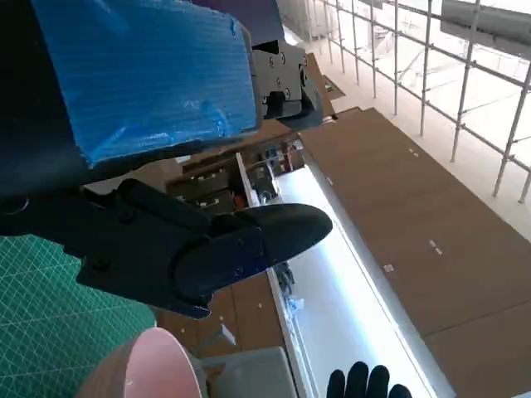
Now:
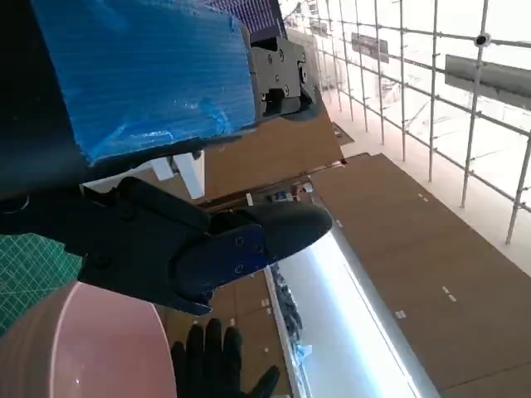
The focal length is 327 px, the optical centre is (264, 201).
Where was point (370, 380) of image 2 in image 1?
[359, 329]
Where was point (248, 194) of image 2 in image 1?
[238, 153]
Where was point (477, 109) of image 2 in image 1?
[472, 59]
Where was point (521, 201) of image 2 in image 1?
[510, 153]
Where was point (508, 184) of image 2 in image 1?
[498, 137]
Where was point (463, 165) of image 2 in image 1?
[455, 118]
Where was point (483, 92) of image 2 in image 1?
[479, 40]
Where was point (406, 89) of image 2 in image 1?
[399, 37]
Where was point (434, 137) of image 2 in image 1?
[427, 89]
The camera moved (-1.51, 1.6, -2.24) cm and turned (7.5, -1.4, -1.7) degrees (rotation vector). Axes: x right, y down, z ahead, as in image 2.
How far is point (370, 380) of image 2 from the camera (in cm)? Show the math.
In image 1: (359, 329)
Lens distortion: small
Corrected for the turn = (359, 329) rotated by (-7.5, 1.4, 1.7) degrees = (369, 386)
Shift in y = 386 − 380 = 6 px, too small to triangulate
Depth ≈ 209.9 cm
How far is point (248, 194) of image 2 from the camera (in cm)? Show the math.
In image 1: (238, 153)
Lens distortion: small
Corrected for the turn = (238, 153) rotated by (-7.5, 1.4, 1.7) degrees = (247, 196)
Shift in y = 196 − 194 = 2 px, too small to triangulate
Depth ≈ 353.8 cm
